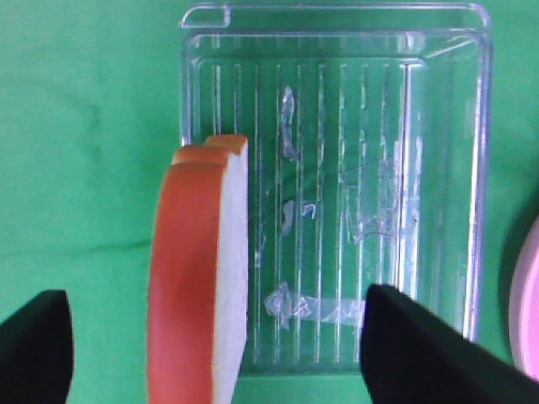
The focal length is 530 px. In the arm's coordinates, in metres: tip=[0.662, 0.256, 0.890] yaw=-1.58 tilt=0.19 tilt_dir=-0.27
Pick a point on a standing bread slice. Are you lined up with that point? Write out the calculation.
Standing bread slice: pixel (184, 306)
Going straight down, the gripper lands at: (208, 285)
Error right in the picture: about -0.007 m
Error up in the picture: about -0.005 m
Picture right, in the arm's axes = (cos(yaw), sin(yaw)) = (cos(-1.58), sin(-1.58)) = (-0.009, -1.000)
Picture up, in the arm's axes = (-sin(yaw), cos(yaw)) = (1.000, -0.009)
Move = error right * picture right + error up * picture up = -0.007 * (-0.009, -1.000) + (-0.005) * (1.000, -0.009) = (-0.005, 0.007) m
Goal = tip + move = (0.662, 0.256) + (-0.005, 0.007) = (0.657, 0.263) m
Distance to move = sqrt((-0.005)^2 + 0.007^2) = 0.009 m
Lined up (within 0.02 m)? 0.009 < 0.02, so yes
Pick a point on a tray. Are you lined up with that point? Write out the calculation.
Tray: pixel (356, 112)
Going straight down, the gripper lands at: (208, 285)
Error right in the picture: about 0.084 m
Error up in the picture: about 0.044 m
Picture right, in the arm's axes = (cos(yaw), sin(yaw)) = (cos(-1.58), sin(-1.58)) = (-0.009, -1.000)
Picture up, in the arm's axes = (-sin(yaw), cos(yaw)) = (1.000, -0.009)
Move = error right * picture right + error up * picture up = 0.084 * (-0.009, -1.000) + 0.044 * (1.000, -0.009) = (0.043, -0.084) m
Goal = tip + move = (0.662, 0.256) + (0.043, -0.084) = (0.705, 0.172) m
Distance to move = sqrt(0.043^2 + (-0.084)^2) = 0.094 m
Lined up (within 0.02 m)? 0.094 >= 0.02, so no
